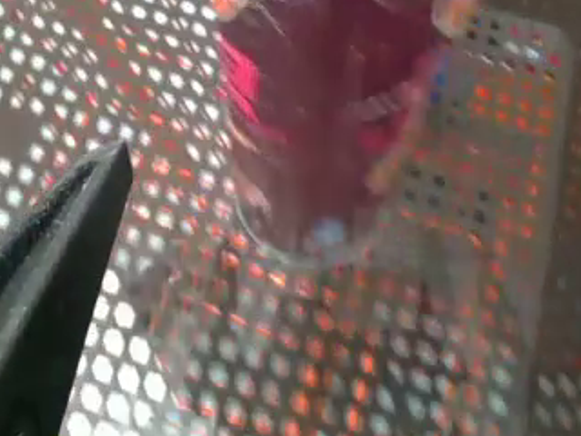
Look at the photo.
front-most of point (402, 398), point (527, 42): Point (402, 398).
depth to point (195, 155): 288 millimetres.
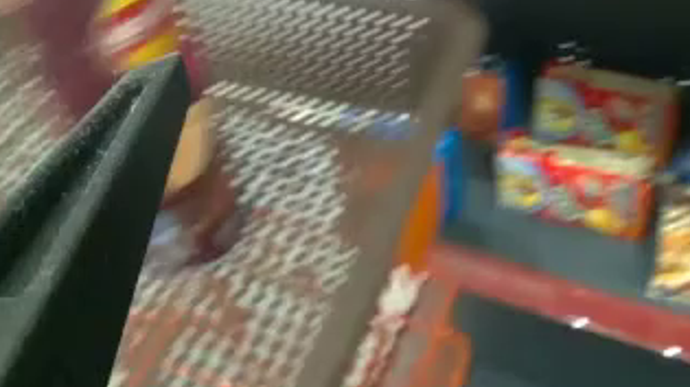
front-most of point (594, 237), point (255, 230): Point (255, 230).
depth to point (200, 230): 409 millimetres.
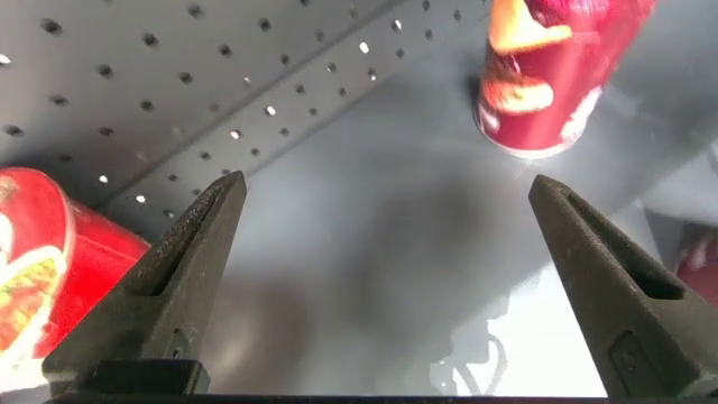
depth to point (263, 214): 256 millimetres.
